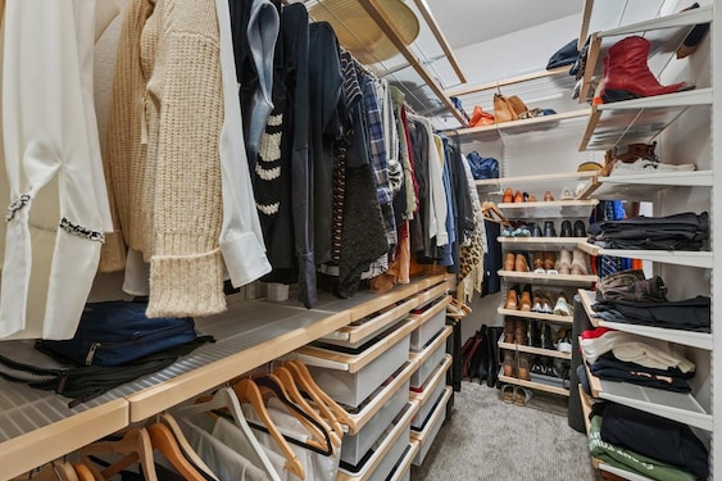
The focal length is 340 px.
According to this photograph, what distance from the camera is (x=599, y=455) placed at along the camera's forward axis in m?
1.24

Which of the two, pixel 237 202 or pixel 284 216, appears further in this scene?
pixel 284 216

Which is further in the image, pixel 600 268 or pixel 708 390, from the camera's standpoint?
pixel 600 268

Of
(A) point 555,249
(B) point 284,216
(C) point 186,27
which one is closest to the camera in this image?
(C) point 186,27

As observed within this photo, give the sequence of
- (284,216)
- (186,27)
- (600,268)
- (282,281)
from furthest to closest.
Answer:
(600,268) → (282,281) → (284,216) → (186,27)

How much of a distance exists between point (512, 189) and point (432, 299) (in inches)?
64.8

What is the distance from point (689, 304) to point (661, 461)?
20.4 inches

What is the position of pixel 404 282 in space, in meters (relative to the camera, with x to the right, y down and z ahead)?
(0.16, 0.16, 1.31)

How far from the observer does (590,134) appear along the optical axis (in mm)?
1513

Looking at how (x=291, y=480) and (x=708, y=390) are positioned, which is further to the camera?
(x=708, y=390)

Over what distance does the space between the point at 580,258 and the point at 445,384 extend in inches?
51.8

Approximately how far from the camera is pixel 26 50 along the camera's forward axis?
0.39 m

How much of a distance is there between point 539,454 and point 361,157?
1931 millimetres

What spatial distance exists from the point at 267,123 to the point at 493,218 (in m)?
2.32

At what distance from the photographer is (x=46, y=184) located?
1.26ft

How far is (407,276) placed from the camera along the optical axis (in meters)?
1.30

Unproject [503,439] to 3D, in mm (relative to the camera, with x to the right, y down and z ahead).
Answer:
(819, 1153, 1997)

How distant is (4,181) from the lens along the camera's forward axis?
0.41 metres

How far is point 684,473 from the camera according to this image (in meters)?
1.08

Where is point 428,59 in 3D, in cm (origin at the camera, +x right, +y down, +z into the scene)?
(43, -116, 222)

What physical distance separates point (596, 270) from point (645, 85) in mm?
1482

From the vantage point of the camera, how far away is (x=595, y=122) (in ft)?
4.52

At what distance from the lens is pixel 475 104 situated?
10.4 feet
